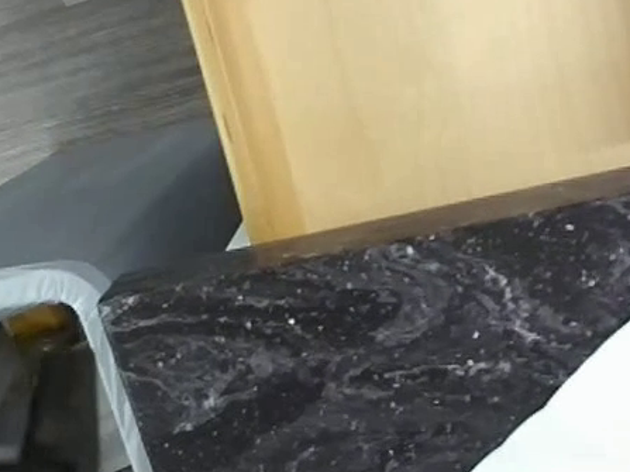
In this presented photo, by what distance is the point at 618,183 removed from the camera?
407 millimetres

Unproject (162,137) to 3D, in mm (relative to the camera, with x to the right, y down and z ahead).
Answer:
(-179, -115, 1198)

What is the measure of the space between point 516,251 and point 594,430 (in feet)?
0.264

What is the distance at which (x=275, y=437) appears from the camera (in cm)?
44.1

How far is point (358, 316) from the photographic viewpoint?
0.420 meters

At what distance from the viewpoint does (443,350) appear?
42.0 centimetres

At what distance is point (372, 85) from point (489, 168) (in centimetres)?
7.4

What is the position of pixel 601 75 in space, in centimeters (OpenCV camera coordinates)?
(13.8, -7.8, 53.3)

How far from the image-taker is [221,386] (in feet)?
1.431

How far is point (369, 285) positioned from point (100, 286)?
0.246 meters

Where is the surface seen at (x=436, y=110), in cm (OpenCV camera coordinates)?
(6.0, -6.4, 54.7)

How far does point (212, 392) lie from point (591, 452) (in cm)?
15.5

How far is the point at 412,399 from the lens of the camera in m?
0.428

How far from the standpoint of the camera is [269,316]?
0.424 metres

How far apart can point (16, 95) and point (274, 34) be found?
86.3 centimetres

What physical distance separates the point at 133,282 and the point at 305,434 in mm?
99

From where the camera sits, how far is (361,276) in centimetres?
41.4

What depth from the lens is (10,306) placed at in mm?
611
